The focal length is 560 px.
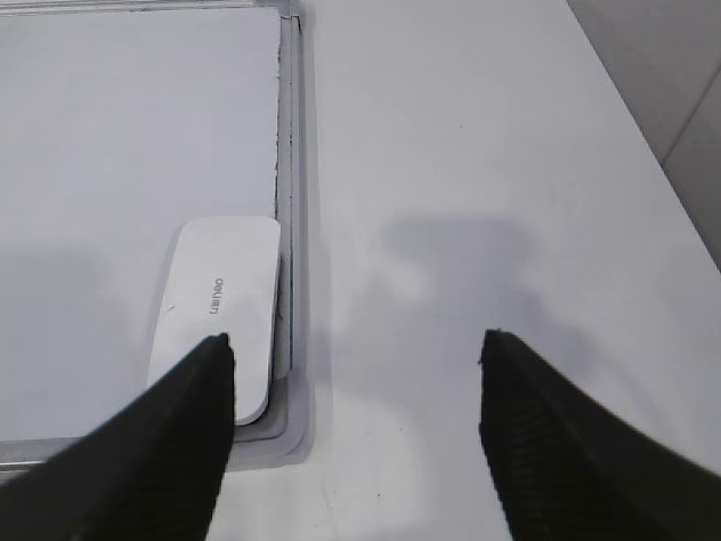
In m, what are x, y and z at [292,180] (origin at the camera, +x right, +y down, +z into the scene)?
(-0.049, -0.065, 0.405)

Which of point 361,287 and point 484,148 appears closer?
point 361,287

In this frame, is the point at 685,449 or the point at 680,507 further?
the point at 685,449

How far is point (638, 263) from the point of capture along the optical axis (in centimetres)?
37.7

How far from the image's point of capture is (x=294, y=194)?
0.397m

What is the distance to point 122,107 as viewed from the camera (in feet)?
1.480

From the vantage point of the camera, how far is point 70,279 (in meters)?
0.356

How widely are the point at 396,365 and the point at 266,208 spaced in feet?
0.472

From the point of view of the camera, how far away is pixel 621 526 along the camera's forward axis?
0.210 feet

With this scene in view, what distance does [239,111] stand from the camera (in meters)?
0.450

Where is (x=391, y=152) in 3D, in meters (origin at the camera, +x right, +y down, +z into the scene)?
(0.024, -0.092, 0.432)

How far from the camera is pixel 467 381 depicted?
0.327 metres

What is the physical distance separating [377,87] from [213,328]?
26.5 centimetres

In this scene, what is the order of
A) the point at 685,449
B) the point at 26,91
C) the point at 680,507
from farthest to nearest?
the point at 26,91 > the point at 685,449 > the point at 680,507

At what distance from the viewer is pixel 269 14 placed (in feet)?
1.743

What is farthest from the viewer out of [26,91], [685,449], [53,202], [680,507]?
[26,91]

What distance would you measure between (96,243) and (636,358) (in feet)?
1.139

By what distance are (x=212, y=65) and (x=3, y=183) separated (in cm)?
19.1

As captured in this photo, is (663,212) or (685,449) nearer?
(685,449)

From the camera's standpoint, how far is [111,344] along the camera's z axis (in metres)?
0.332

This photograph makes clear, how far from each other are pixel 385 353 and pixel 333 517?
0.094 meters

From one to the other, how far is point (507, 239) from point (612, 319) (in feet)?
0.273

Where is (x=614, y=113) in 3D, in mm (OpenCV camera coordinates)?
(210, -130, 462)
